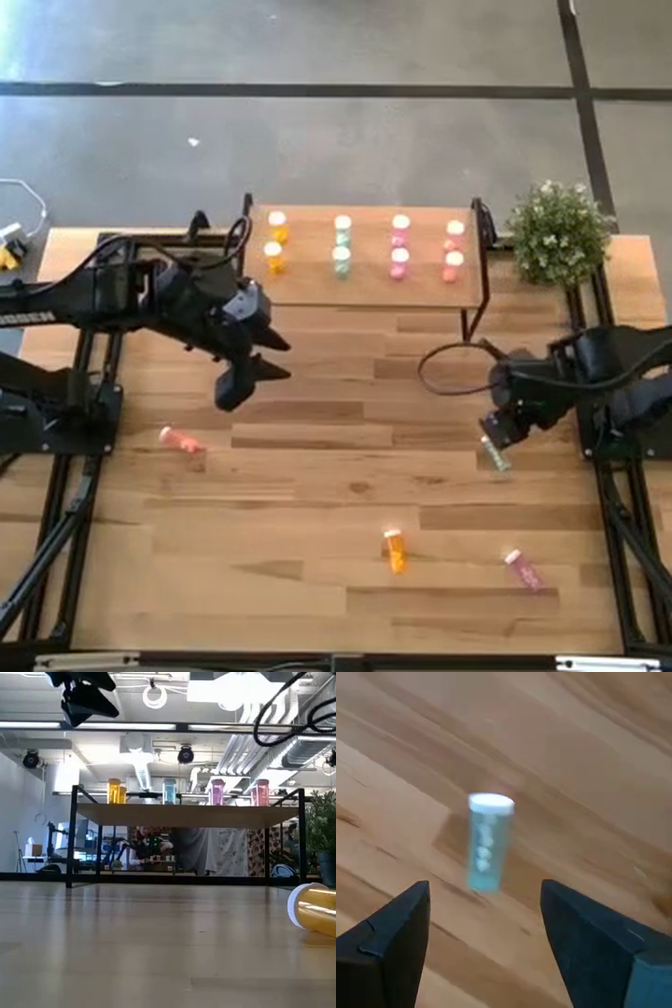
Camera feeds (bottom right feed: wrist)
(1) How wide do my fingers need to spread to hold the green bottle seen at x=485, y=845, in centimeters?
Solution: 2.8 centimeters
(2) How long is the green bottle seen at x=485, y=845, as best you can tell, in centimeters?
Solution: 7.6 centimeters
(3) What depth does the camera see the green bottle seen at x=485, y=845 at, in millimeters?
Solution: 214 millimeters
